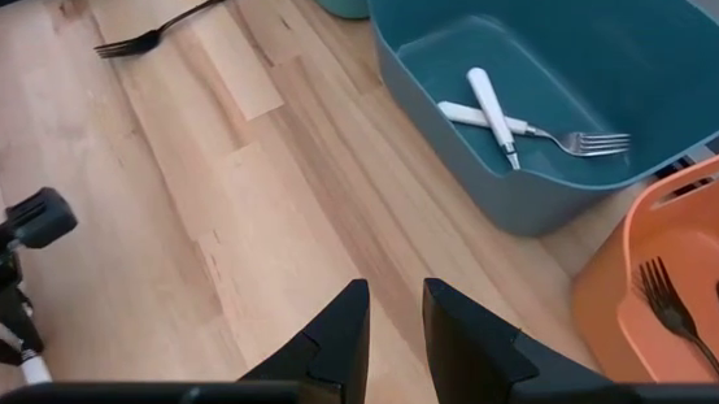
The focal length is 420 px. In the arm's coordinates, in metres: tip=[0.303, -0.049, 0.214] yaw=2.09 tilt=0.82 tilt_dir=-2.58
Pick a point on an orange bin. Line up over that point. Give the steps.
Orange bin: pixel (707, 227)
Going straight down, the gripper lands at: (390, 381)
Offset right in the image ≈ 0.261 m
Offset up in the image ≈ 0.114 m
Image right, in the arm's axes = (cos(yaw), sin(yaw)) = (cos(2.09), sin(2.09)) = (-0.496, 0.868)
Image up, in the arm's axes = (-sin(yaw), cos(yaw)) = (-0.868, -0.496)
Move = offset right × image right + offset up × image up = 0.261 × (-0.496, 0.868) + 0.114 × (-0.868, -0.496) = (-0.228, 0.170) m
New position = tip + move = (0.303, -0.049) + (-0.228, 0.170) = (0.075, 0.121) m
Distance to move = √((-0.228)² + 0.170²) = 0.284 m
Lined up before the move (within 0.02 m)? 0.284 ≥ 0.02, so no
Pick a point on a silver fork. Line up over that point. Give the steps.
Silver fork: pixel (580, 143)
Going straight down, the gripper lands at: (390, 381)
Offset right in the image ≈ 0.181 m
Offset up in the image ≈ 0.204 m
Image right, in the arm's axes = (cos(yaw), sin(yaw)) = (cos(2.09), sin(2.09)) = (-0.496, 0.868)
Image up, in the arm's axes = (-sin(yaw), cos(yaw)) = (-0.868, -0.496)
Move = offset right × image right + offset up × image up = 0.181 × (-0.496, 0.868) + 0.204 × (-0.868, -0.496) = (-0.267, 0.056) m
New position = tip + move = (0.303, -0.049) + (-0.267, 0.056) = (0.036, 0.007) m
Distance to move = √((-0.267)² + 0.056²) = 0.273 m
Lined up before the move (within 0.02 m)? 0.273 ≥ 0.02, so no
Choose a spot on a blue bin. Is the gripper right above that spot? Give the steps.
Blue bin: pixel (606, 57)
Going straight down, the gripper lands at: (390, 381)
Offset right in the image ≈ 0.197 m
Offset up in the image ≈ 0.260 m
Image right, in the arm's axes = (cos(yaw), sin(yaw)) = (cos(2.09), sin(2.09)) = (-0.496, 0.868)
Image up, in the arm's axes = (-sin(yaw), cos(yaw)) = (-0.868, -0.496)
Move = offset right × image right + offset up × image up = 0.197 × (-0.496, 0.868) + 0.260 × (-0.868, -0.496) = (-0.323, 0.042) m
New position = tip + move = (0.303, -0.049) + (-0.323, 0.042) = (-0.020, -0.007) m
Distance to move = √((-0.323)² + 0.042²) = 0.326 m
Lined up (within 0.02 m)? 0.326 ≥ 0.02, so no
